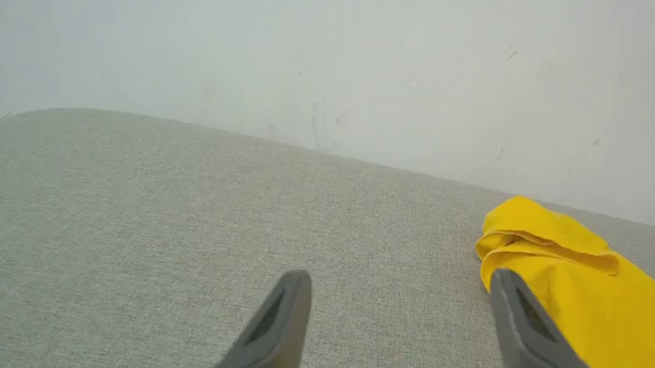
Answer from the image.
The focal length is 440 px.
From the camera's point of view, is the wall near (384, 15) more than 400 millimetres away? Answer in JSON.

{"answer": true}

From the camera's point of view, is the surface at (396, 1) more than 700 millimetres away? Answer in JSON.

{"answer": false}

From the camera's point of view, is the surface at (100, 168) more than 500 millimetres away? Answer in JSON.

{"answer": false}

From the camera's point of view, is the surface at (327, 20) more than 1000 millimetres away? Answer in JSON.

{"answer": false}

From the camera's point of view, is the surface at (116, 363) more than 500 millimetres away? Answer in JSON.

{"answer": false}

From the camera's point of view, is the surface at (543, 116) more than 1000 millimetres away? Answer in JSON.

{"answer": false}

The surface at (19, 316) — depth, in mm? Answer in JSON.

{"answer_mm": 243}

